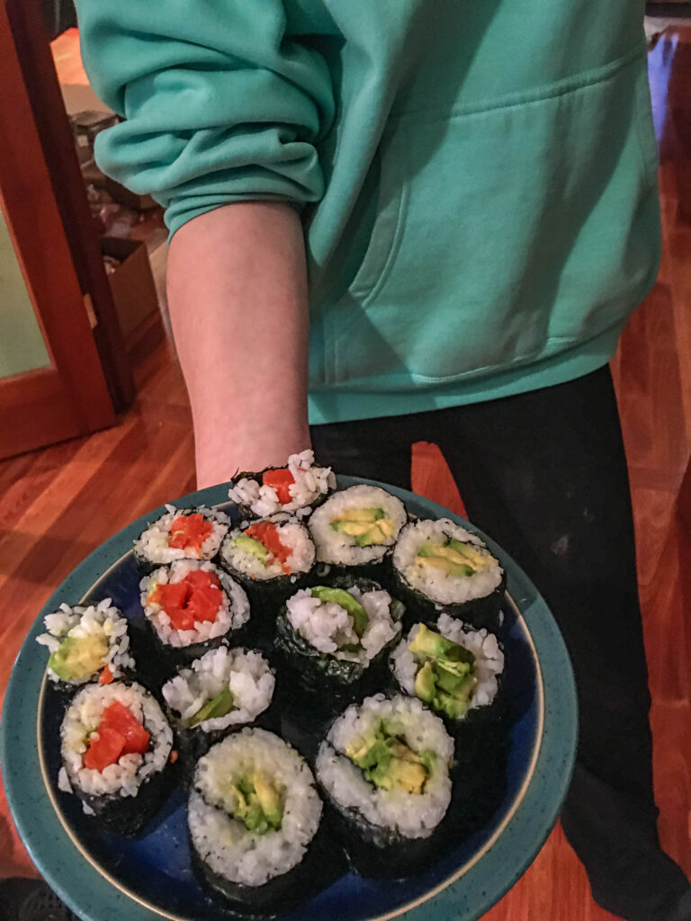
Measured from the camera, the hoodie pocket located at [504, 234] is 62.7 cm away.
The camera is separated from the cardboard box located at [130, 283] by 160.2 cm.
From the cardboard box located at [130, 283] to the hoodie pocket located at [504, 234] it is 108.8 cm.
